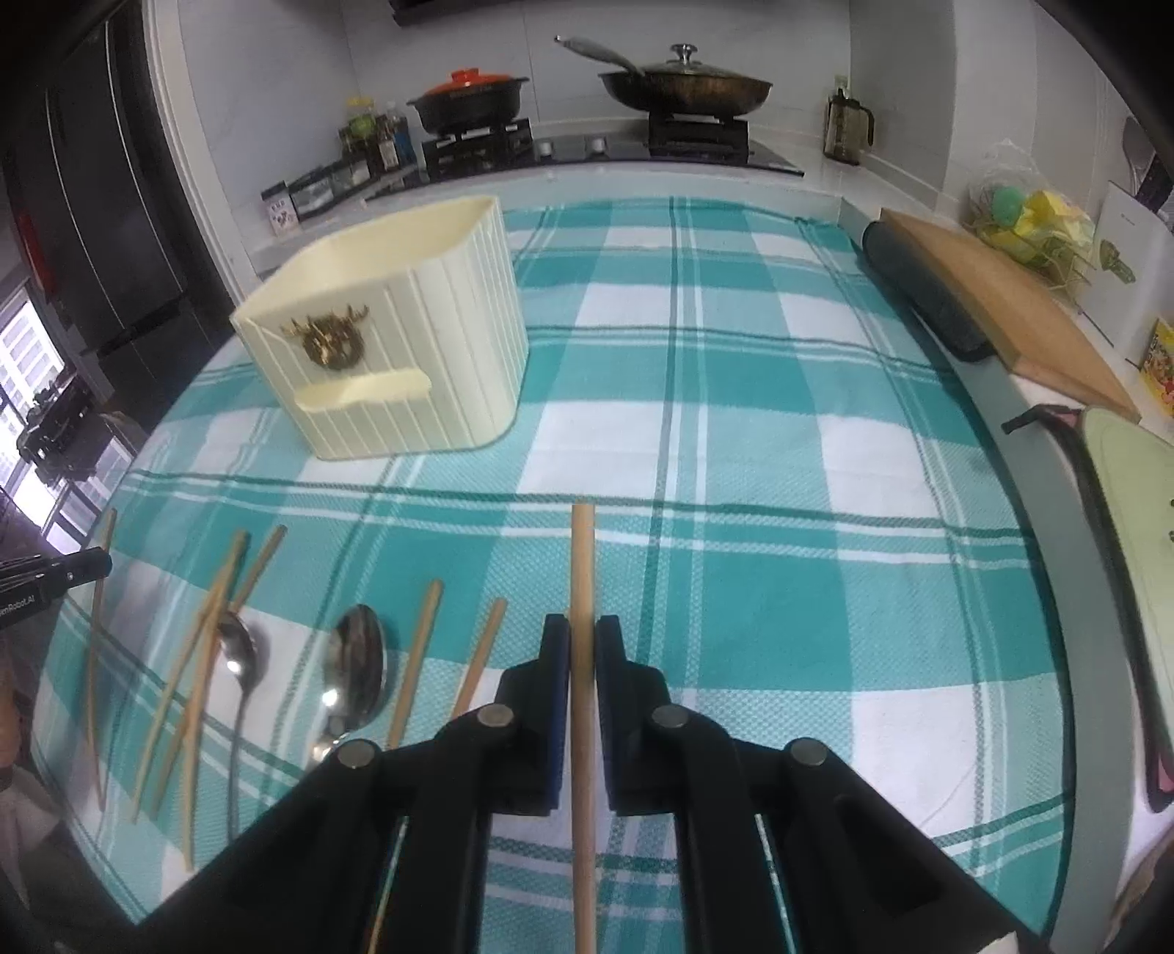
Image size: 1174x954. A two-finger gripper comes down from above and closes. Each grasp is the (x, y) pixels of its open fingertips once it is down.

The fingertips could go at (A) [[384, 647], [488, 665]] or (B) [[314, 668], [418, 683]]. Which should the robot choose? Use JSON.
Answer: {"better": "B", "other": "finger_hits_object"}

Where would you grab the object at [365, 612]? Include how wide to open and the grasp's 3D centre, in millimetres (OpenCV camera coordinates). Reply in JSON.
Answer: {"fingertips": [[318, 668], [414, 678]], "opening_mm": 57, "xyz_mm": [-103, 79, 188]}

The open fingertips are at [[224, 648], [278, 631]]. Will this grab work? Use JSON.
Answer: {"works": true}

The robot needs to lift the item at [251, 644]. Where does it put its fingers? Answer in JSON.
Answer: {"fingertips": [[223, 660], [278, 648]]}

